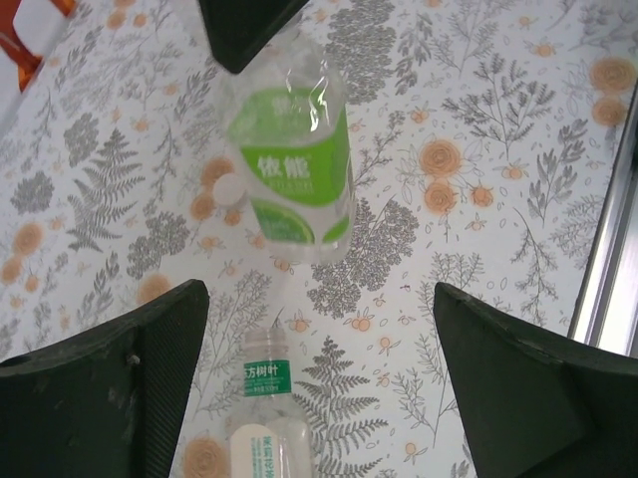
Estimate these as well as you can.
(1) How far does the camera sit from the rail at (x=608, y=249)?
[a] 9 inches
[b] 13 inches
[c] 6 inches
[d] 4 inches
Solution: [b] 13 inches
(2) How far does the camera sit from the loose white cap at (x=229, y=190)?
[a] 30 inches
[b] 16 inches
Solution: [b] 16 inches
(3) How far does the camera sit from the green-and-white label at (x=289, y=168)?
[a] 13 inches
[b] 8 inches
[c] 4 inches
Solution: [b] 8 inches
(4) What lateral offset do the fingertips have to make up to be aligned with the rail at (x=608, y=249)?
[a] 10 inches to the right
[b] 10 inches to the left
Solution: [a] 10 inches to the right
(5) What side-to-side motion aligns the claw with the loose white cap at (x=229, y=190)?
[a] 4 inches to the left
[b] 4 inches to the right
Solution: [a] 4 inches to the left
